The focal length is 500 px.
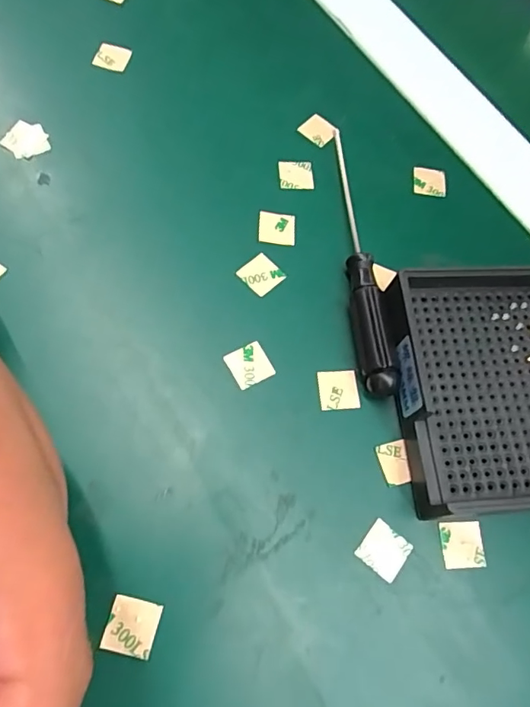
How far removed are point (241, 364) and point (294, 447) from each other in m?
0.037

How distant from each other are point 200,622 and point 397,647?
64 millimetres

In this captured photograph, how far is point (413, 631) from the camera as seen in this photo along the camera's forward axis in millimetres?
165

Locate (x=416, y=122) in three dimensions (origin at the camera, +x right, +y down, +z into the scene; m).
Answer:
(0.075, -0.115, 0.251)

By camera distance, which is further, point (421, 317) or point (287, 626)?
point (421, 317)

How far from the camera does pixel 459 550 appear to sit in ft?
0.580

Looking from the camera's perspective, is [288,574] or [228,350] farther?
[228,350]

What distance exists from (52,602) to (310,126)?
0.223 m

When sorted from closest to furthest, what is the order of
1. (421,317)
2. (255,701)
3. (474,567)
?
(255,701)
(474,567)
(421,317)

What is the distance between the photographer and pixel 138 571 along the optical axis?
16.2 centimetres

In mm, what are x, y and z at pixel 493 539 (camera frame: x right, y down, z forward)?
(82, 67, 181)

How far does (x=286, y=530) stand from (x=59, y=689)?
9.5cm

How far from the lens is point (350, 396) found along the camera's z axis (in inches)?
7.64

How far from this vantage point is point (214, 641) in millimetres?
158

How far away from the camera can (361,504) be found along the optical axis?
0.588 ft

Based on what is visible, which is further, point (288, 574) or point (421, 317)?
point (421, 317)

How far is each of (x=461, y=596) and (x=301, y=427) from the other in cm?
7.9

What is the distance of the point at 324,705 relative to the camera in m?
0.155

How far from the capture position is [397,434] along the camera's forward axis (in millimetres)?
190

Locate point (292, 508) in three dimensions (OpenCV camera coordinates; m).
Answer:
(0.010, 0.055, 0.178)

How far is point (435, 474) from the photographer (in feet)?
0.571

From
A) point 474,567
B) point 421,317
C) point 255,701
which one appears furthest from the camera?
point 421,317

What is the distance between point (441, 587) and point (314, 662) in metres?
0.050
